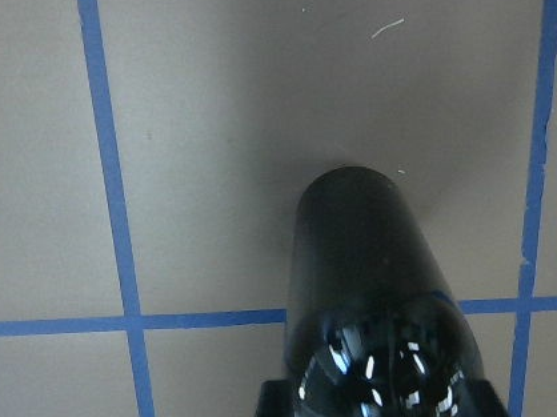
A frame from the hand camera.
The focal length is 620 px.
the point at (235, 343) range from camera: 39cm
the point at (181, 268) range from camera: 37cm
the point at (425, 23) range from camera: 32cm
the point at (152, 187) range from camera: 36cm
the point at (176, 65) range from camera: 33cm
the point at (419, 204) range from camera: 35cm
the point at (471, 253) camera distance: 36cm
the point at (181, 268) to the point at (176, 65) dist: 12cm
